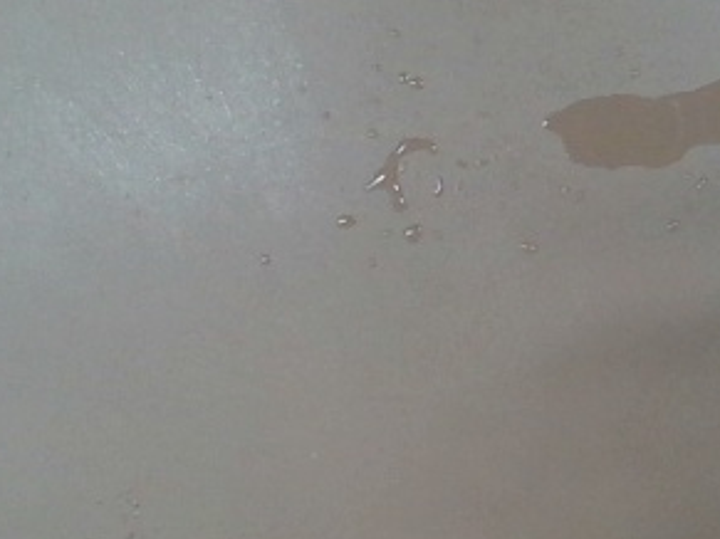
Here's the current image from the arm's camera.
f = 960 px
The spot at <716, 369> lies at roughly 606 mm from the camera.
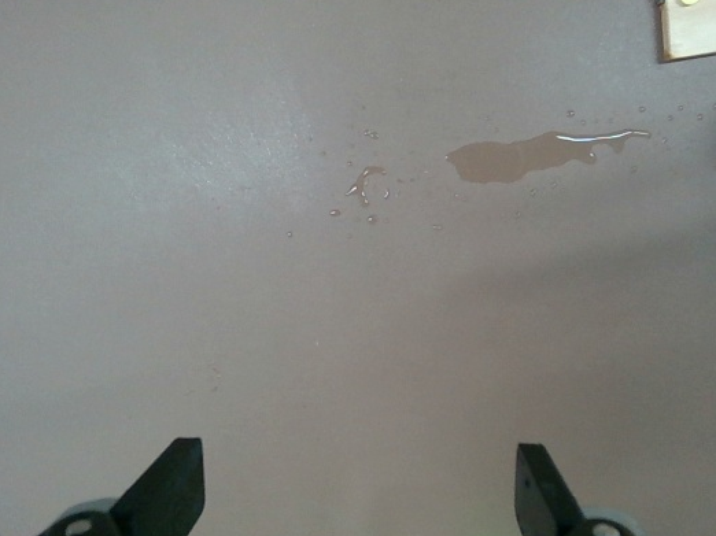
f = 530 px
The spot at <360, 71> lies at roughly 578 mm from the camera.
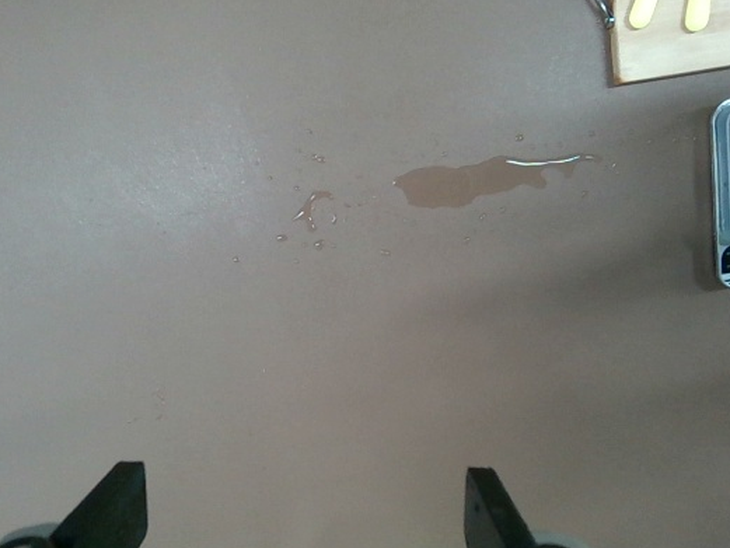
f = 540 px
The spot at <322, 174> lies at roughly 601 mm from the camera.
